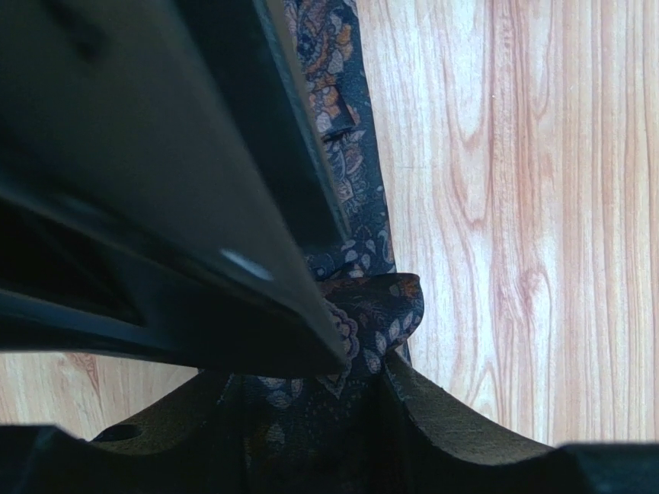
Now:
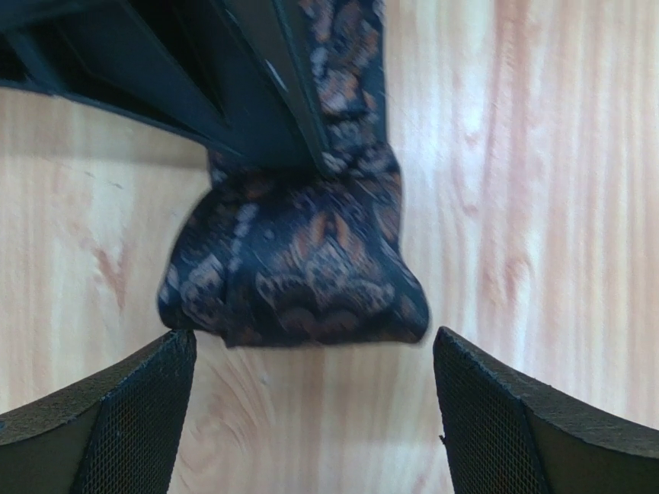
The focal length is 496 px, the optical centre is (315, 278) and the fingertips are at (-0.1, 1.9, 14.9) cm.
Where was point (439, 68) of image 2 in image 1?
[425, 62]
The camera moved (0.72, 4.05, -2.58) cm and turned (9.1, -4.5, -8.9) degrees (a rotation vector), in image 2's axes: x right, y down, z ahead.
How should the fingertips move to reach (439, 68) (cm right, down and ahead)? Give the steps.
In image 1: (425, 62)
Lens distortion: small
Corrected for the turn = (425, 62) rotated by (-9.1, 4.5, 8.9) degrees = (485, 168)
Shift in y = 168 - 68 = 100 px
Pixels from centre = 168 - 278 = -110 px
Depth = (focal length * move down - pixels from centre * move ahead) / shift = (496 * 4.05 - (-110) * (-2.58)) / 100 = (2008.8 - 283.8) / 100 = 1725 / 100 = 17.2 cm
Right of the camera = (x - centre x) * depth / focal length = (439 - 315) * 17.2 / 496 = 4.3 cm
Down from the camera = (y - centre y) * depth / focal length = (68 - 278) * 17.2 / 496 = -7.3 cm
From the fingertips = (right, down, depth) - fingertips = (4.3, -7.3, 17.2) - (-0.1, 1.9, 14.9) = (4.4, -9.2, 2.3) cm
Between the fingers? no
